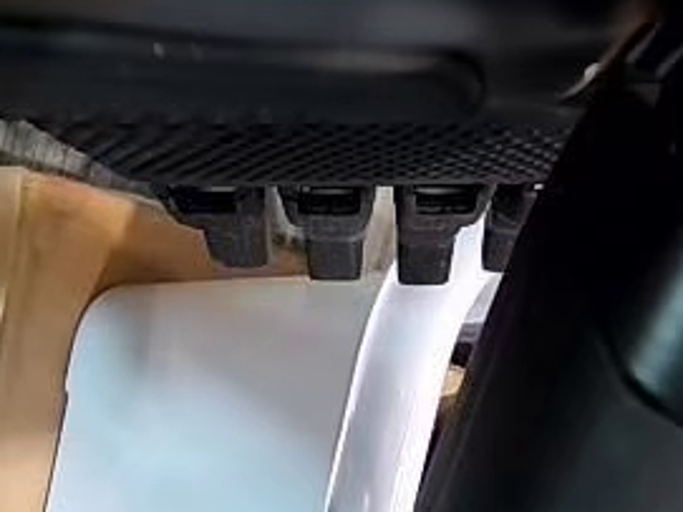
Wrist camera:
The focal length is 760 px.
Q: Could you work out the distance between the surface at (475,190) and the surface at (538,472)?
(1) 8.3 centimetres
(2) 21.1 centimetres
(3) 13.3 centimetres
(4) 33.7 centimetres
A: 1
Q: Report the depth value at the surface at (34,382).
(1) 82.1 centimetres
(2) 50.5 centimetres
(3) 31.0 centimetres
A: 2
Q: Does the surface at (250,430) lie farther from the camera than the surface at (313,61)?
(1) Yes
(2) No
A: 1
